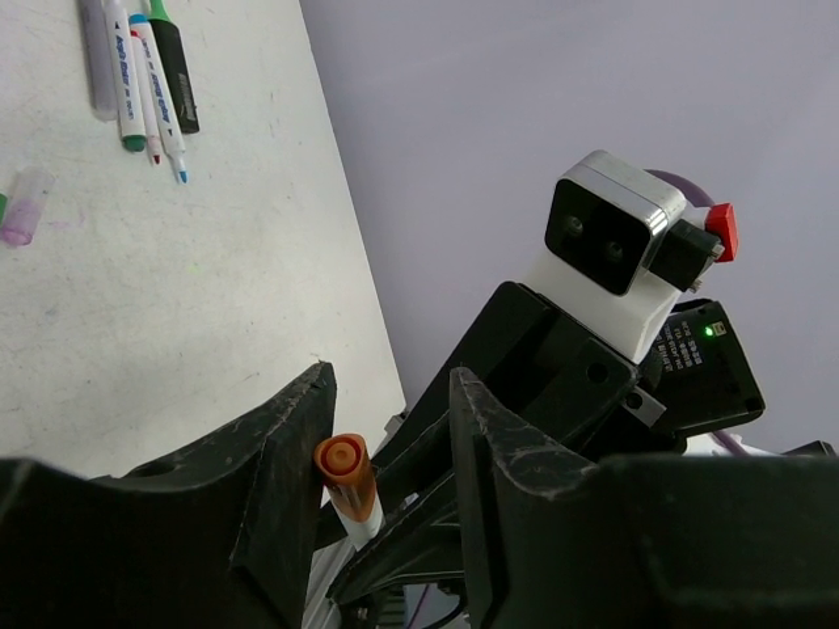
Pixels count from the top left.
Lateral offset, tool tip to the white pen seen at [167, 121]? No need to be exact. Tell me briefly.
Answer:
About 0.16 meters to the left.
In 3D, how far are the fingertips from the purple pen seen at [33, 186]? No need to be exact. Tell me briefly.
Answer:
0.21 meters.
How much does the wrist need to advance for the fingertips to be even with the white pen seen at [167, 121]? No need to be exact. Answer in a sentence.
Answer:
It's 0.24 meters.
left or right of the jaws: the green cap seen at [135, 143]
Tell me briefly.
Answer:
Going by the photo, left.
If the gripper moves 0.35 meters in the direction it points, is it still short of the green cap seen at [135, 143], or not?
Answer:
no
